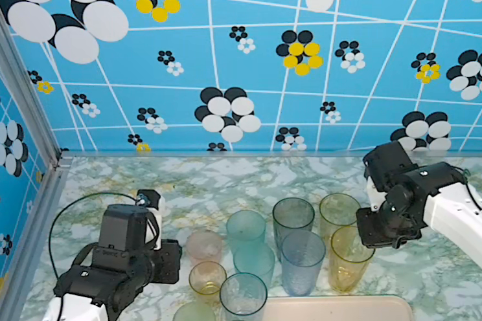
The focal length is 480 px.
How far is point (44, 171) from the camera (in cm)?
125.2
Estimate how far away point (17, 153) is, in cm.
112.1
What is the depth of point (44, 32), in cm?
99.9
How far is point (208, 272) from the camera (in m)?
0.962
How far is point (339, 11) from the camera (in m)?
0.976
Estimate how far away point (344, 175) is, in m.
1.186
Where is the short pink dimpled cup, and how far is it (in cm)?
(203, 245), 101.4 cm
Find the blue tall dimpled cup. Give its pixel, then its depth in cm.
(300, 249), 94.5 cm
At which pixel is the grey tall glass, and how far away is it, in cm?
(293, 214), 96.4 cm
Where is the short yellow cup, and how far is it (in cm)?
(206, 278), 97.3 cm
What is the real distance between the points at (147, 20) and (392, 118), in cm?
62.9
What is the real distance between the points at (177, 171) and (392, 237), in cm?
59.6
